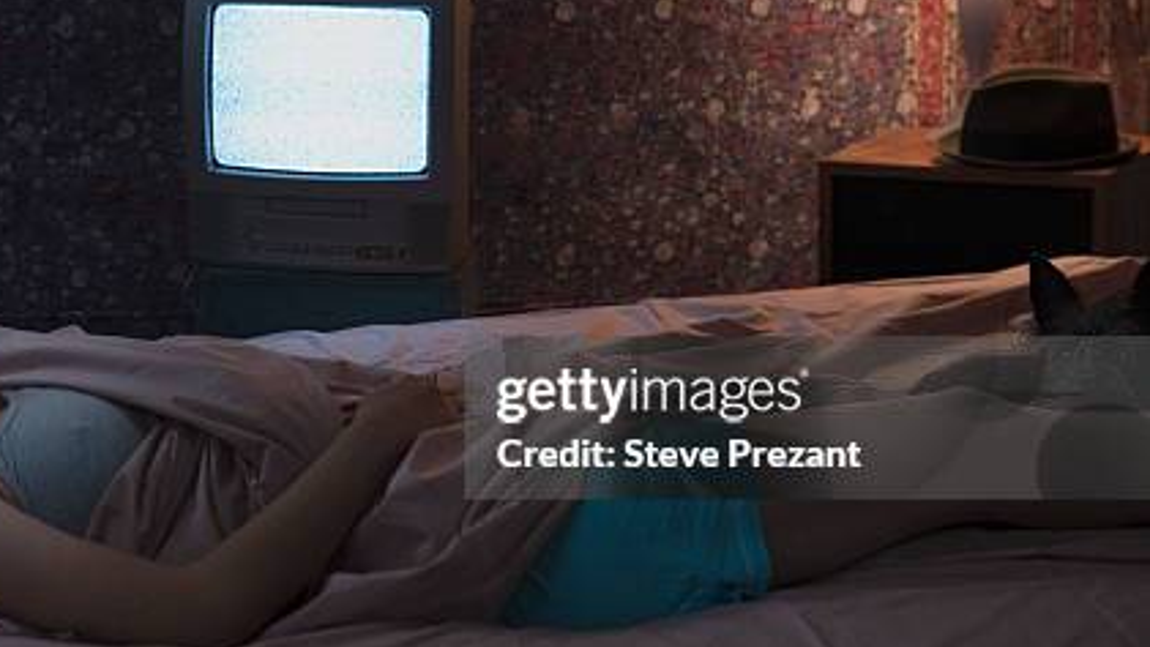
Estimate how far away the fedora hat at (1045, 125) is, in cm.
354.5
